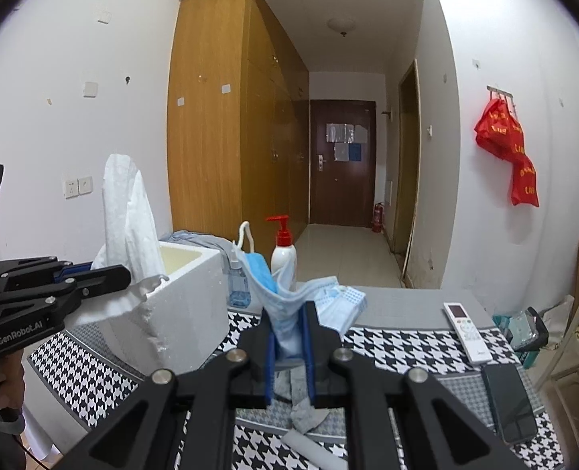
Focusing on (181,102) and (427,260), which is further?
(427,260)

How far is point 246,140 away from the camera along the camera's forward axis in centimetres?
149.1

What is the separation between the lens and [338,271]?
236.4 cm

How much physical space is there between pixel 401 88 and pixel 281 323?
9.567 ft

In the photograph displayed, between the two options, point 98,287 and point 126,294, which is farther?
point 126,294

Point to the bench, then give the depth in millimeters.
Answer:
(408, 348), 358 millimeters

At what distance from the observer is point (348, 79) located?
326.2 centimetres

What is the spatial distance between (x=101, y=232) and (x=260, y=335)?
1.408m

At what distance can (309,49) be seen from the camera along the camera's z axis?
2529 millimetres

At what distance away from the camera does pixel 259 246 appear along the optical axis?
188.6 centimetres

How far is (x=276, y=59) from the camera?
72.70 inches

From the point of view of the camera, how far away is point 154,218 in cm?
149.5

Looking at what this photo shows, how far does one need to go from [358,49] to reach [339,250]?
8.597 ft

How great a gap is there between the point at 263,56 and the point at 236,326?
194.1 centimetres

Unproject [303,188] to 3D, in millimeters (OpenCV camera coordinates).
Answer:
(203, -676, 3515)

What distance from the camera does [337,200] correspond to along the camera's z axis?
387.5 centimetres

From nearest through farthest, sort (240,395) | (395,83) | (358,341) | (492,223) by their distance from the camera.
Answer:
(240,395) → (358,341) → (492,223) → (395,83)

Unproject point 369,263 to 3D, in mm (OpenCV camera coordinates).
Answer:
(860, 305, 2540)
